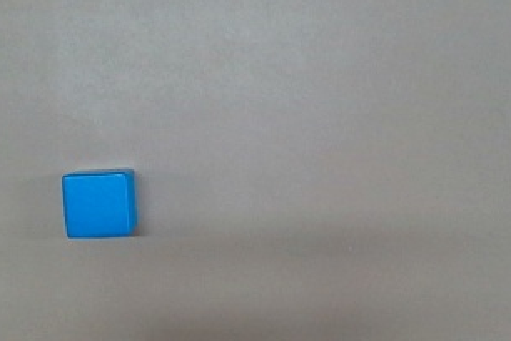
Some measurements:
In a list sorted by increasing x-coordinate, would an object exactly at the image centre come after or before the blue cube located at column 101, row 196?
After.
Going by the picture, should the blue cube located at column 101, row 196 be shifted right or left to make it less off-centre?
Right.
